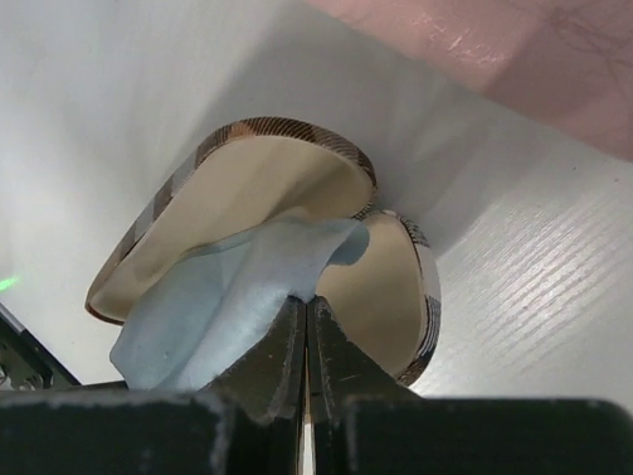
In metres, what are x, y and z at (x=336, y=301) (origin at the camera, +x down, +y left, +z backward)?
(0.023, -0.007, -0.174)

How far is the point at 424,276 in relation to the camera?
15.1 cm

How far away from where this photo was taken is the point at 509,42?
0.355 ft

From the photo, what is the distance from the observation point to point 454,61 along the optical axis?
0.114 meters

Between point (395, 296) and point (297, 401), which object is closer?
point (297, 401)

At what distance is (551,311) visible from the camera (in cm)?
16.4

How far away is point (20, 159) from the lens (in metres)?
0.300

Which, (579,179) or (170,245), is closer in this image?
(579,179)

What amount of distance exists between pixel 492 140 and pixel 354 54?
52 mm

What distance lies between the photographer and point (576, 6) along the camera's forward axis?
102 mm

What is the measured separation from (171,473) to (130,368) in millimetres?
199

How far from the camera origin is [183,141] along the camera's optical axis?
220mm

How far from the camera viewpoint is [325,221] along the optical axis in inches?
6.63

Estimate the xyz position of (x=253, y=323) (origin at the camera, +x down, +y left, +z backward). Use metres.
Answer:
(0.030, 0.022, -0.171)

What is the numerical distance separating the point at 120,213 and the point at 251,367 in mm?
211

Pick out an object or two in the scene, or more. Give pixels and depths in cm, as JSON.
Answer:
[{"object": "pink pouch", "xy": [532, 27], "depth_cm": 10.6}]

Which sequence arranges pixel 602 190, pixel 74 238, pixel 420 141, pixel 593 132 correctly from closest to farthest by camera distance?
pixel 593 132
pixel 602 190
pixel 420 141
pixel 74 238

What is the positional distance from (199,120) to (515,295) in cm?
14.3
